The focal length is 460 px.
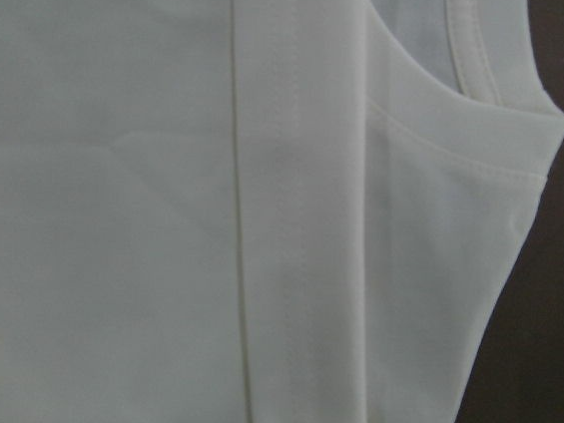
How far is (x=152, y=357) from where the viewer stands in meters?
0.14

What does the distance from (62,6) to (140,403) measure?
0.12m

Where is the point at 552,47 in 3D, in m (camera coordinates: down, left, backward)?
(-0.057, -0.094, -0.159)

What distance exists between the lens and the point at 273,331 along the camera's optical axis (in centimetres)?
14.6

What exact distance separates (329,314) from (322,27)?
9.1 centimetres

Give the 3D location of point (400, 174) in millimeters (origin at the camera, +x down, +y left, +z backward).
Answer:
(-12, -39, -150)

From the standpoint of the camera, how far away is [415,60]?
0.497 ft

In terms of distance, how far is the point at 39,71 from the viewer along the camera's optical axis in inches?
5.43

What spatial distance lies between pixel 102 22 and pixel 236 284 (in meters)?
0.09

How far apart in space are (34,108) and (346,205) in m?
0.10

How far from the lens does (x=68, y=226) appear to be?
13.9 cm

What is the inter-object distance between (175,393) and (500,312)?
0.366 ft

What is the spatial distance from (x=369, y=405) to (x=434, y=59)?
116 millimetres

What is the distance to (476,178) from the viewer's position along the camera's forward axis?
0.499 ft

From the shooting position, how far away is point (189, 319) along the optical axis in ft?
0.47

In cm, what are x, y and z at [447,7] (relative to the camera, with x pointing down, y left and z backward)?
(-6.8, -5.5, -15.2)

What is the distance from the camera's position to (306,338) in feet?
0.48

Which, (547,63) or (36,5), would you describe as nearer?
(36,5)

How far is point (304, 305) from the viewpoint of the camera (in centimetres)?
14.7
